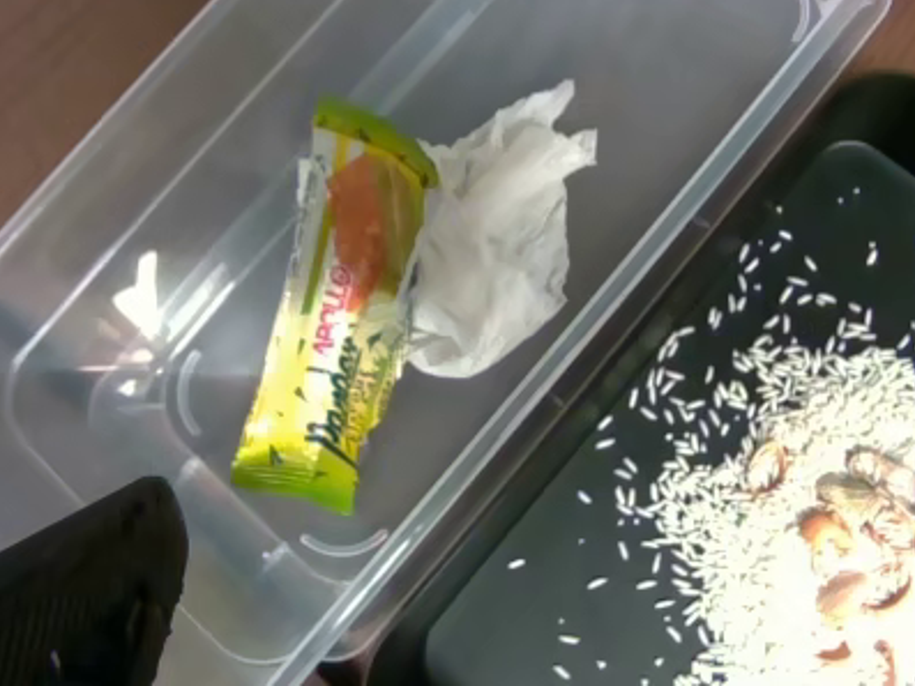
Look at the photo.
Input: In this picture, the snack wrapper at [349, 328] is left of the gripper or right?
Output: left
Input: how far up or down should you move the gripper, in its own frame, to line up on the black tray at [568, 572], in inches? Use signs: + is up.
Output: -5.2
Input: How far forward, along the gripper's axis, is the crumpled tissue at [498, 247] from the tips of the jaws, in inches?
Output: 6.5
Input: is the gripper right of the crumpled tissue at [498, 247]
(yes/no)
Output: yes
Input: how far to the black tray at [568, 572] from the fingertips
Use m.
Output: 0.178
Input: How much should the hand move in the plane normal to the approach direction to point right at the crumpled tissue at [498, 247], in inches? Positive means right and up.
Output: [-0.6, -1.1]
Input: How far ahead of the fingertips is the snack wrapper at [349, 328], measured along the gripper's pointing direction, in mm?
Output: 138
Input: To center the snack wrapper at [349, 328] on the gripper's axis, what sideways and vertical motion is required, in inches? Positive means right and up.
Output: [-2.4, -1.8]
